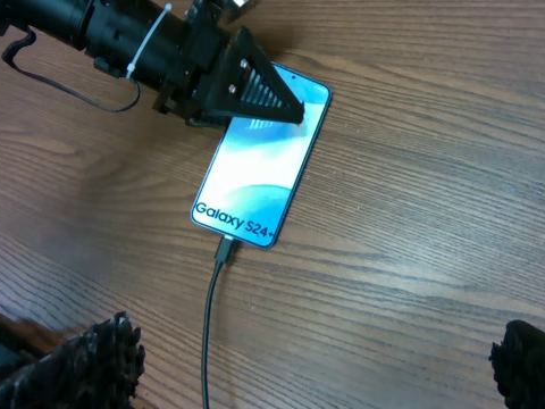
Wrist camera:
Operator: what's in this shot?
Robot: A black robot gripper reaches over a plugged-in smartphone lying on a wooden surface, with dark gripper tips at the lower corners.
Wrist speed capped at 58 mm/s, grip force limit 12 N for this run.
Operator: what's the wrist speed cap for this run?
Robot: 58 mm/s
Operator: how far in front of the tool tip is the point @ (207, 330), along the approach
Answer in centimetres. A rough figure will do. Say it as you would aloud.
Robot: eighteen centimetres
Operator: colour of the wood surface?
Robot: Brown
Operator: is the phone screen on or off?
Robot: The phone screen is on.
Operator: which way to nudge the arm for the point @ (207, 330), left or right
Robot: left
